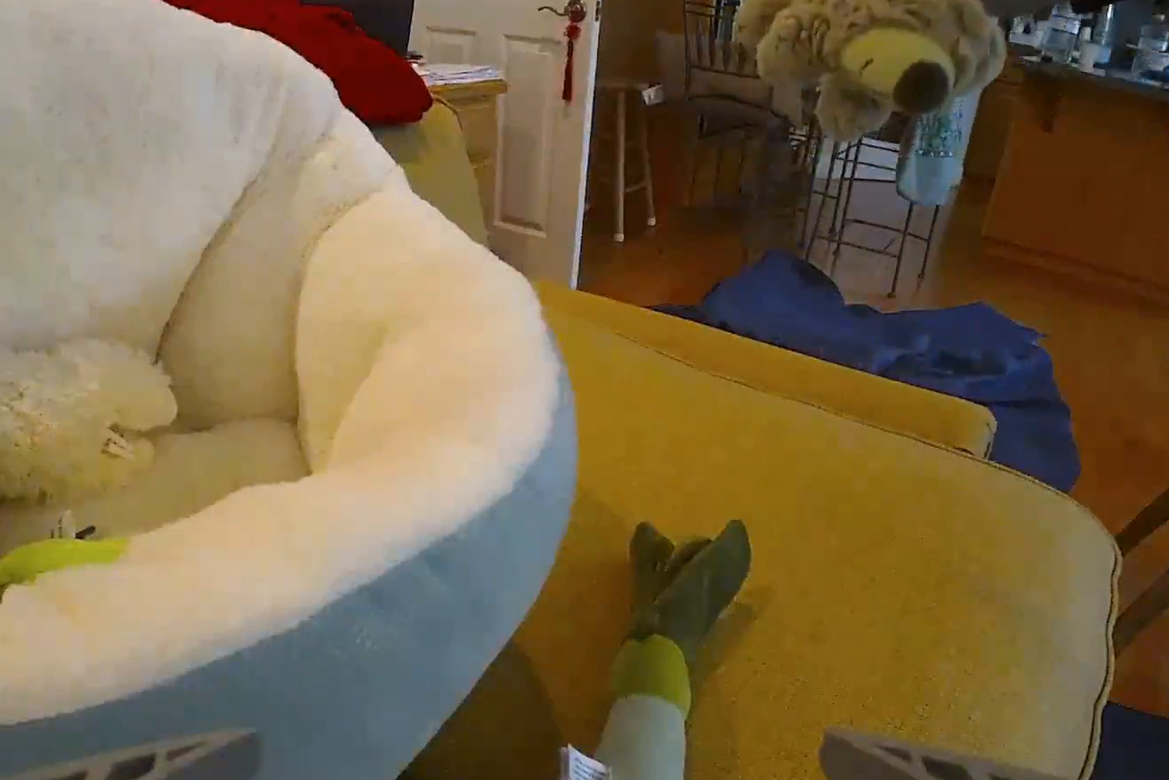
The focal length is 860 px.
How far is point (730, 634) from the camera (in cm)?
50.0
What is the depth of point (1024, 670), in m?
0.515
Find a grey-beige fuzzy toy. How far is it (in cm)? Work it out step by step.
Pixel: (875, 36)
Opposite edges: (763, 77), (976, 0)
Size in pixels = sqrt((976 - 763)**2 + (77 - 0)**2) = 226 px
Real size ~ 7.7 cm
Depth = focal length * real size / size in pixels = 860 * 7.7 / 226 = 29.3 cm
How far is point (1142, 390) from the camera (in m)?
2.727
